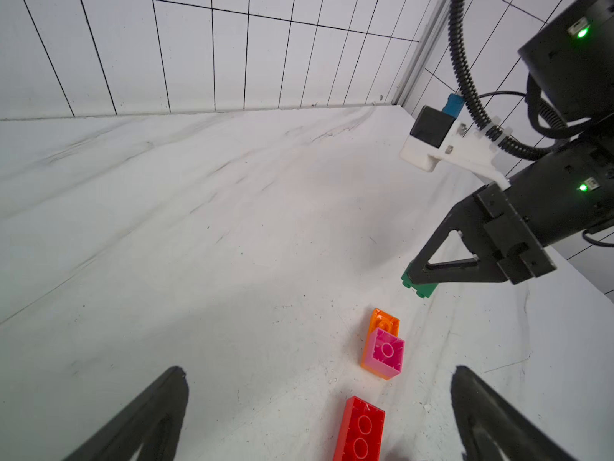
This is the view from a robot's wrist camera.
front-most of pixel (x=346, y=300), pixel (x=375, y=375): pixel (x=375, y=375)
more distant of pixel (x=236, y=183) / pixel (x=86, y=263): pixel (x=236, y=183)
estimated depth of pixel (x=171, y=183): 34.4 centimeters
sensor-to-pixel (x=584, y=355) distance: 35.0 centimeters
pixel (x=295, y=125) depth value: 50.3 centimeters
range pixel (x=346, y=300) to pixel (x=236, y=183): 21.4 centimeters
straight-line distance pixel (x=86, y=263) to pixel (x=584, y=355): 63.0 centimeters
